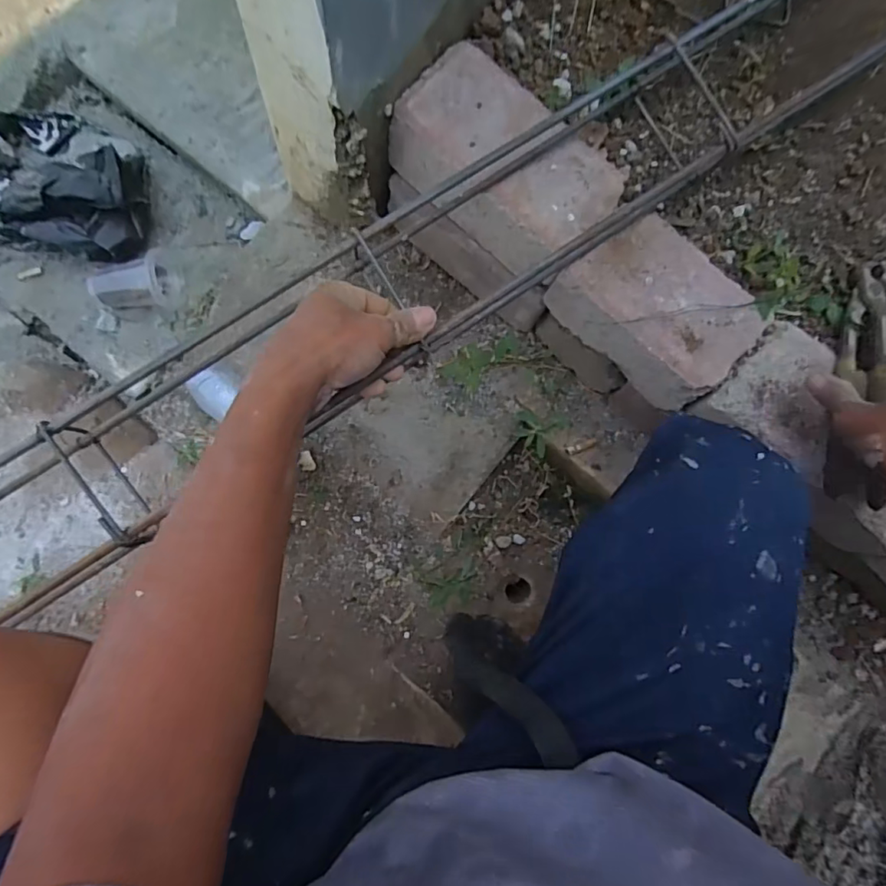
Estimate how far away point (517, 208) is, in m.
0.470
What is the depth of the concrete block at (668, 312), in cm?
50.8
